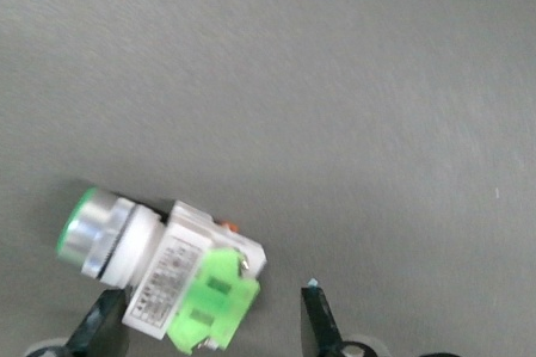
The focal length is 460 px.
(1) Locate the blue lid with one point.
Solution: not in frame
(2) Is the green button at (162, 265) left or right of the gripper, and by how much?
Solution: 1.6 cm to the left
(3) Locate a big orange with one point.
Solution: big orange not found
